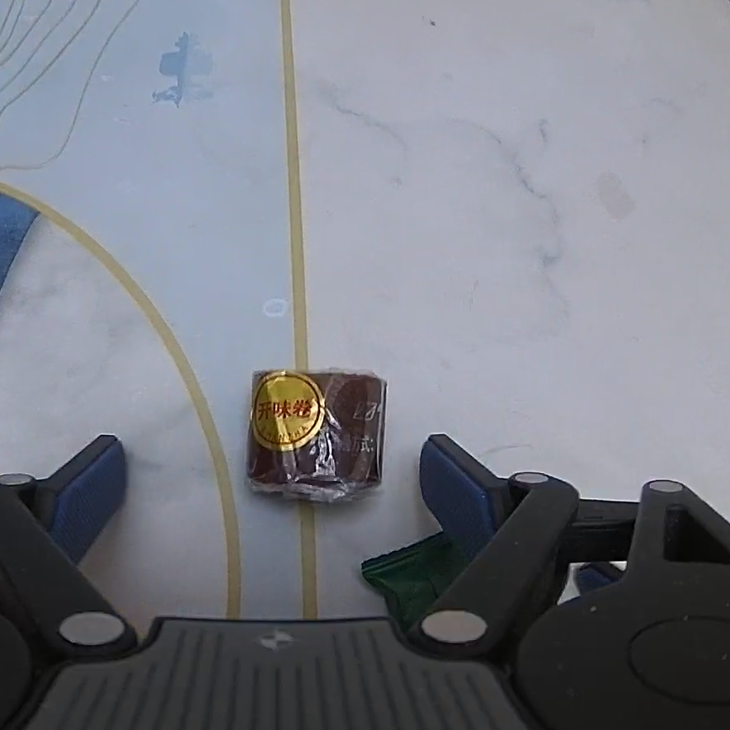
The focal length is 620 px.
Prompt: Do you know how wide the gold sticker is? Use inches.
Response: 0.7in

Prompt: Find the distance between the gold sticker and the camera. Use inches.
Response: 5.8in

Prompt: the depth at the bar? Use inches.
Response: 5.7in

